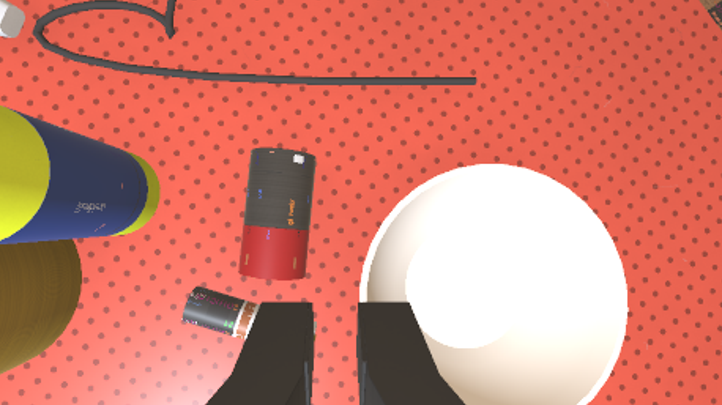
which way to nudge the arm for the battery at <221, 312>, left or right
left

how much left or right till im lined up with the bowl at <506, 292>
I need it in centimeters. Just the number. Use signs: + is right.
9

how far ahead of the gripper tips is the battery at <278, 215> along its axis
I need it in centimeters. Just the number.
9

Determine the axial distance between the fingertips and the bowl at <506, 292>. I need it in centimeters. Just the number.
10

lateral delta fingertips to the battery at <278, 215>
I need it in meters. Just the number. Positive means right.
-0.03

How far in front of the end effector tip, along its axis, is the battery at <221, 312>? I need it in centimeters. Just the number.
8

